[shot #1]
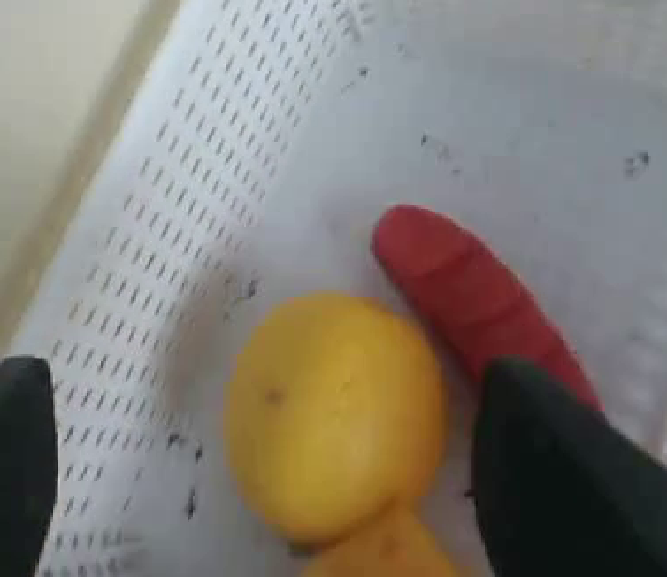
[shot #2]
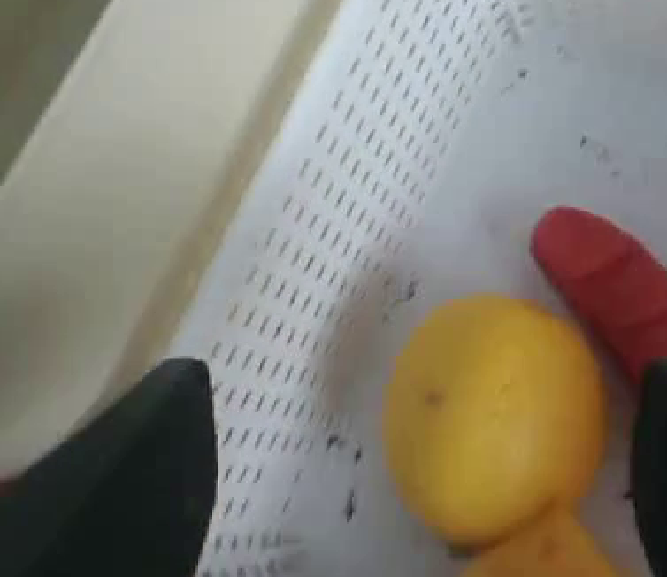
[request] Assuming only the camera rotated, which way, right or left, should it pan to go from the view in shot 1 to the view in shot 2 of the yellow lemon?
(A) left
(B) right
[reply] A
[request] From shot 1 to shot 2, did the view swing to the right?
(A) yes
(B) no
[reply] B
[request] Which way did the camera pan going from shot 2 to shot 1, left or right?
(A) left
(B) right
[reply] B
